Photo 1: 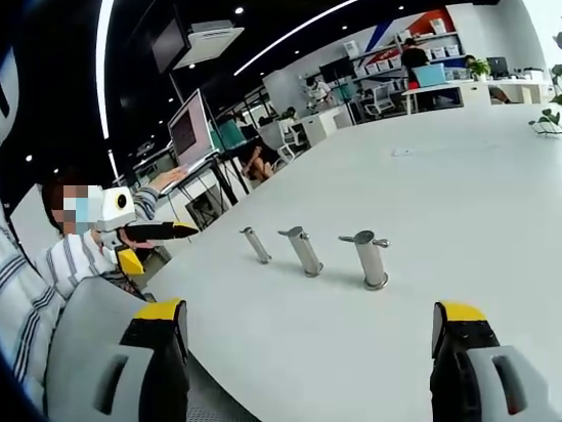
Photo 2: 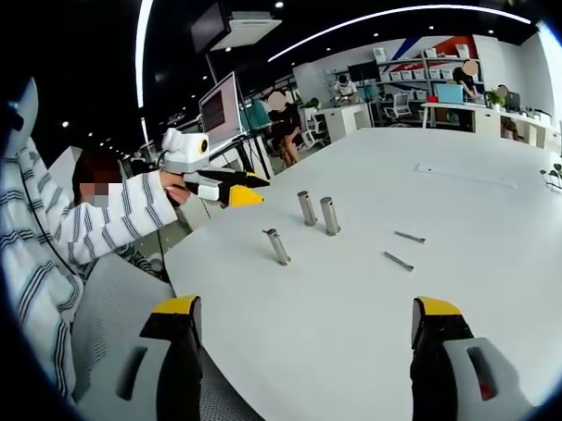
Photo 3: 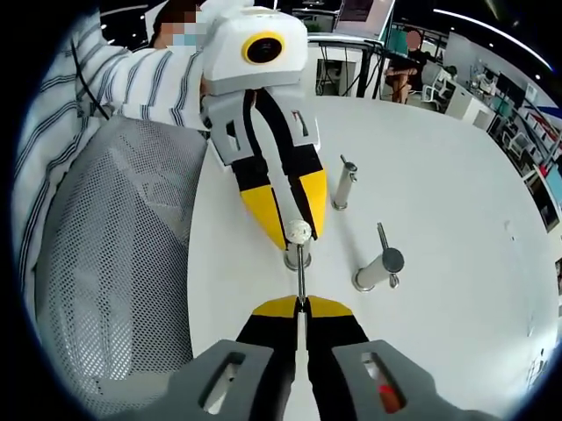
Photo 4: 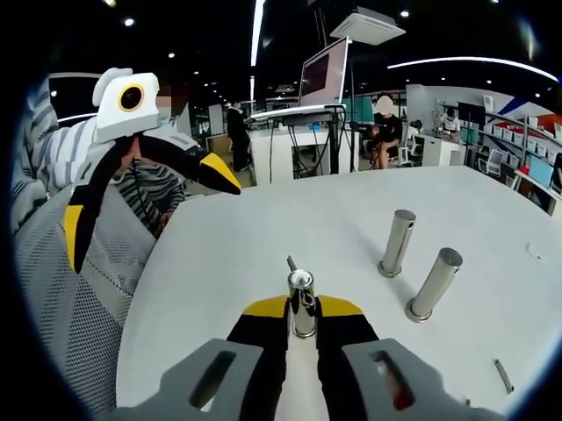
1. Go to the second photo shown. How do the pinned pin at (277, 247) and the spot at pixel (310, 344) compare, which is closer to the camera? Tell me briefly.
The nearer one is the spot at pixel (310, 344).
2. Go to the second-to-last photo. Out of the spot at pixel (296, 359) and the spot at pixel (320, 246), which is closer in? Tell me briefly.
The spot at pixel (296, 359) is closer to the camera.
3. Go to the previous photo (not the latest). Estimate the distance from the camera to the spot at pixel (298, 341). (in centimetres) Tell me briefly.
About 13.8 cm.
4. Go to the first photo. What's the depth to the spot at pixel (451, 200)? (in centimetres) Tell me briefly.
The spot at pixel (451, 200) sits about 24.6 cm away.
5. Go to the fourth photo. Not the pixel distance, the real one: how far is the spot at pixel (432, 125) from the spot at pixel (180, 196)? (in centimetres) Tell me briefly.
They're about 579.5 cm apart.
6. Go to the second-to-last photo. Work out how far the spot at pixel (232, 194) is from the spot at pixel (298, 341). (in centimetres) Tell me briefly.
It comes to 18.6 cm.
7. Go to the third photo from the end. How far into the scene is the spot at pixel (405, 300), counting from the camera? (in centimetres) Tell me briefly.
The spot at pixel (405, 300) sits about 17.4 cm away.
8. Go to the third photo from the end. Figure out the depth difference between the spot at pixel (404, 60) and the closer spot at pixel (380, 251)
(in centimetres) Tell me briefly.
Just about 287.7 cm.
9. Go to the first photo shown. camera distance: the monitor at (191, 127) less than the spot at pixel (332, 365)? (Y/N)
N
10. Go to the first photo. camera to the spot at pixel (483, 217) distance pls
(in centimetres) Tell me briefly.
Roughly 18.4 cm from the viewpoint.
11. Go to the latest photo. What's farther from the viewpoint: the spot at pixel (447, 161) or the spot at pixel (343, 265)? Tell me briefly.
Looks like the spot at pixel (447, 161).
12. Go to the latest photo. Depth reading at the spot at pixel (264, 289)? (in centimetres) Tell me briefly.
It's roughly 15.9 cm from the lens.
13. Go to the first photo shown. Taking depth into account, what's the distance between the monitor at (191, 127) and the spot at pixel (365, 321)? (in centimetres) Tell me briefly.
It comes to 83.0 cm.
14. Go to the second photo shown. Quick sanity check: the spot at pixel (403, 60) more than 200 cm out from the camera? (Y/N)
Y
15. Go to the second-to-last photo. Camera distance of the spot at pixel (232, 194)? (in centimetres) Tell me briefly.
Looks like 22.9 cm.
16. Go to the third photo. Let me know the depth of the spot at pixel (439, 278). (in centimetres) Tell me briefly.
Looks like 16.3 cm.
